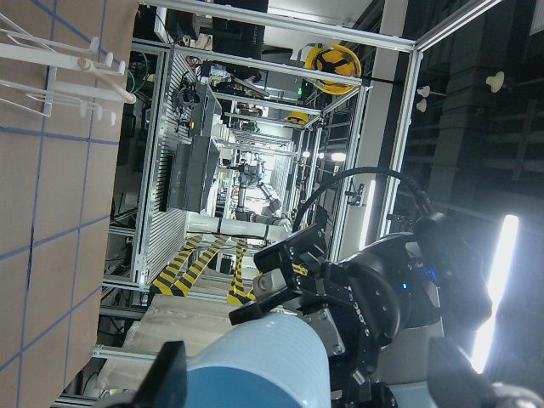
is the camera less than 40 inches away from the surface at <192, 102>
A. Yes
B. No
B
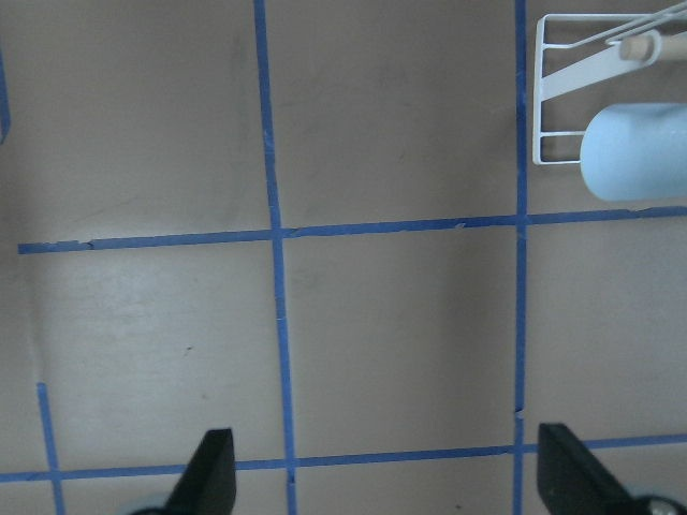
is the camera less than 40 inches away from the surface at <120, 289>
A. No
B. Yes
B
